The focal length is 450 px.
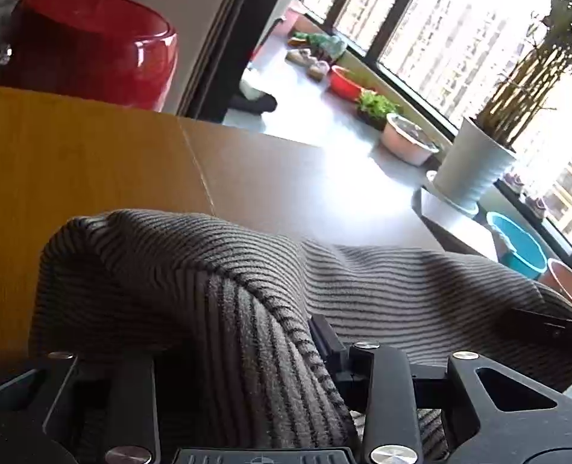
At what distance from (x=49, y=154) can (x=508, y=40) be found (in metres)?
2.581

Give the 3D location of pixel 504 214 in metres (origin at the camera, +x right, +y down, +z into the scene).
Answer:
(1.091, -0.080, 2.070)

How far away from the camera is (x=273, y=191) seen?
409 mm

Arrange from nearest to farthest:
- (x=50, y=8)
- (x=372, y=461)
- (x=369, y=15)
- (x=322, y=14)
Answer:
(x=372, y=461) < (x=50, y=8) < (x=369, y=15) < (x=322, y=14)

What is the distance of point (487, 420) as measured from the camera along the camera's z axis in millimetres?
69

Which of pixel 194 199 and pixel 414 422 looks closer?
pixel 414 422

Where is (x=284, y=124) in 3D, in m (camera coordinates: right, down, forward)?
(-0.003, -0.485, 2.000)

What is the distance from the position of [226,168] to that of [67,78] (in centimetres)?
24.3

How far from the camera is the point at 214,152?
0.415m

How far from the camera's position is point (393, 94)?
2.780 metres

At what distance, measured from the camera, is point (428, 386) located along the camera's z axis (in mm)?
93

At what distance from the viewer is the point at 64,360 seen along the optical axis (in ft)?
0.283

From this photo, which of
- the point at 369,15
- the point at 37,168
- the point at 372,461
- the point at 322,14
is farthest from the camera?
the point at 322,14

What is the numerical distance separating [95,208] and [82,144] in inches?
3.05

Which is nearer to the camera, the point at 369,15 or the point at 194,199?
the point at 194,199

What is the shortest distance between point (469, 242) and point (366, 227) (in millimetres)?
1058

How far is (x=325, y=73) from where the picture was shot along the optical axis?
2904mm

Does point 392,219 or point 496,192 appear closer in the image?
point 392,219

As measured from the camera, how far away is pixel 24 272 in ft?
0.727

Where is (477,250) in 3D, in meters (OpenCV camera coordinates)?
(0.610, 0.060, 1.347)

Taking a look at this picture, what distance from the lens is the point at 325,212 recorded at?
0.423m

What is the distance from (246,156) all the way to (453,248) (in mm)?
1091

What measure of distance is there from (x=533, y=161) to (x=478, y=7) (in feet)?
3.413
